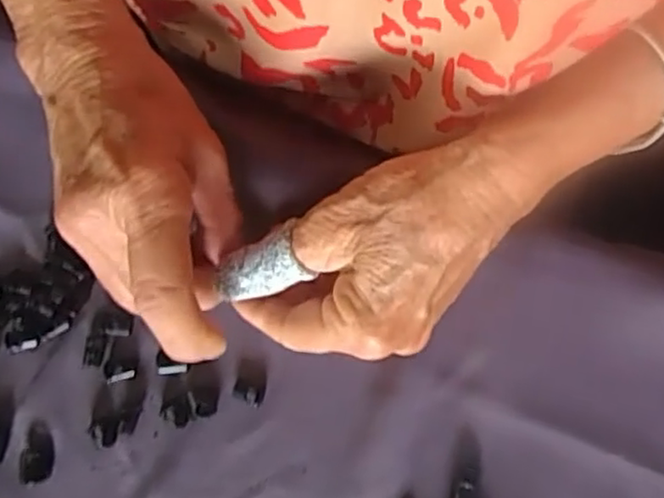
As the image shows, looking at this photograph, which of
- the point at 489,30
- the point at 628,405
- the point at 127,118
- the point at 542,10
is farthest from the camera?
the point at 628,405

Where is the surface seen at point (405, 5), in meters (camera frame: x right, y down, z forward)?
(0.026, -0.086, 0.236)

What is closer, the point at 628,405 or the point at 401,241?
the point at 401,241

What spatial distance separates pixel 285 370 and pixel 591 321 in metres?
0.143

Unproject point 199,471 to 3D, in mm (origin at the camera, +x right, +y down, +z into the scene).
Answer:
(-59, 99, 309)

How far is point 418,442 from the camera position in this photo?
302mm

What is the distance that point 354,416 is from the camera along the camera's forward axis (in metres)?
0.307

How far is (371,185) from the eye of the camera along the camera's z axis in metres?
0.252

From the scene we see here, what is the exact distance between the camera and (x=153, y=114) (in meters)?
0.255

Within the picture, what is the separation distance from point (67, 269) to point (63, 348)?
0.037 m

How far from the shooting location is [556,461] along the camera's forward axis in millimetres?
300

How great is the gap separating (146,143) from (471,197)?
11.8 cm

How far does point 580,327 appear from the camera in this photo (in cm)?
30.9

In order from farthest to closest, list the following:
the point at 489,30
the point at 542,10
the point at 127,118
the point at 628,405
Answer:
the point at 628,405 > the point at 127,118 > the point at 489,30 > the point at 542,10

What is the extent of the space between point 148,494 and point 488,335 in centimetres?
16.8

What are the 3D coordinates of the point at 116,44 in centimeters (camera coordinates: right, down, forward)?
(-8.3, -7.9, 26.5)

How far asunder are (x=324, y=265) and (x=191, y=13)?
137 millimetres

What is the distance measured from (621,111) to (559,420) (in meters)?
0.140

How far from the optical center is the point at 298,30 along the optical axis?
0.894ft

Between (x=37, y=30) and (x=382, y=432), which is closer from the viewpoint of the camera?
(x=37, y=30)

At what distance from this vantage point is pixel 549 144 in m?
0.240

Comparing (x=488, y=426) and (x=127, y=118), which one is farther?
(x=488, y=426)

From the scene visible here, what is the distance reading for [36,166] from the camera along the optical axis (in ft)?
1.126
